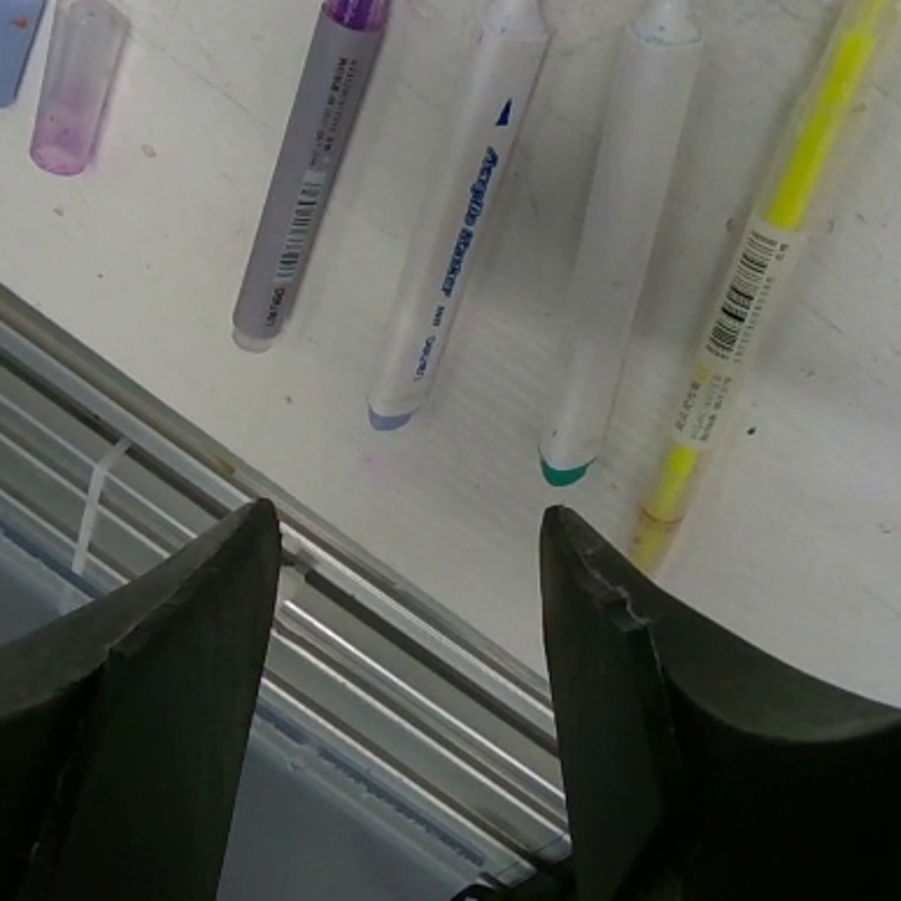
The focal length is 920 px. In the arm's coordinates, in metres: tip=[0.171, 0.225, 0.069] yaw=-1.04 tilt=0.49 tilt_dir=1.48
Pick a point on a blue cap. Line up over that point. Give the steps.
Blue cap: pixel (8, 10)
Spot straight below the gripper: (526, 361)
Offset right in the image ≈ -0.113 m
Offset up in the image ≈ 0.063 m
Image right, in the arm's axes = (cos(yaw), sin(yaw)) = (cos(-1.04), sin(-1.04)) = (0.506, -0.862)
Image up, in the arm's axes = (-sin(yaw), cos(yaw)) = (0.862, 0.506)
Move = offset right · image right + offset up · image up = -0.113 · (0.506, -0.862) + 0.063 · (0.862, 0.506) = (-0.003, 0.129) m
New position = tip + move = (0.171, 0.225) + (-0.003, 0.129) = (0.168, 0.354) m
Distance to move = √((-0.003)² + 0.129²) = 0.129 m
Lined up before moving (within 0.02 m)? 0.129 ≥ 0.02, so no
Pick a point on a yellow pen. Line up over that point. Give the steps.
Yellow pen: pixel (774, 231)
Spot straight below the gripper: (526, 361)
Offset right in the image ≈ 0.044 m
Offset up in the image ≈ 0.040 m
Image right, in the arm's axes = (cos(yaw), sin(yaw)) = (cos(-1.04), sin(-1.04)) = (0.506, -0.862)
Image up, in the arm's axes = (-sin(yaw), cos(yaw)) = (0.862, 0.506)
Move = offset right · image right + offset up · image up = 0.044 · (0.506, -0.862) + 0.040 · (0.862, 0.506) = (0.057, -0.018) m
New position = tip + move = (0.171, 0.225) + (0.057, -0.018) = (0.228, 0.207) m
Distance to move = √(0.057² + (-0.018)²) = 0.060 m
Lined up before moving (within 0.02 m)? 0.060 ≥ 0.02, so no
